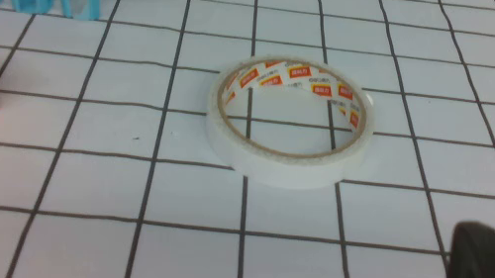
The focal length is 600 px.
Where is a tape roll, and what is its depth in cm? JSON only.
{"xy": [264, 165], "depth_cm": 30.9}
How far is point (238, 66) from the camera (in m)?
0.361
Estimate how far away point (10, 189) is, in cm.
29.2
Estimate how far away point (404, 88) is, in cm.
39.5
